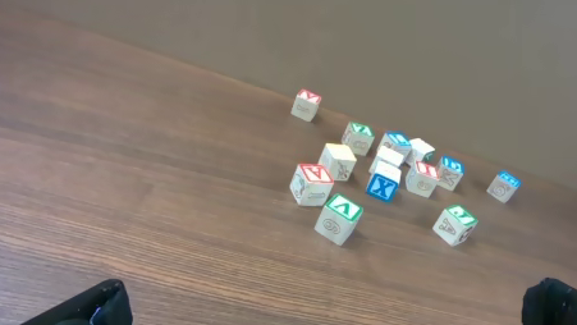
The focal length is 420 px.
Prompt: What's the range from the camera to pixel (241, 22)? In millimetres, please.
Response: 575 mm

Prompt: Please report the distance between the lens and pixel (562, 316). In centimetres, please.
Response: 7.9 cm

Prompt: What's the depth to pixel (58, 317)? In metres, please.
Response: 0.078 m

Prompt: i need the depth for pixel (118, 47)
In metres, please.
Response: 0.582 m

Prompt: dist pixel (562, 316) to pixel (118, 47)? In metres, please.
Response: 0.607 m

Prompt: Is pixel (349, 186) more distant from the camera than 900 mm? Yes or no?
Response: no

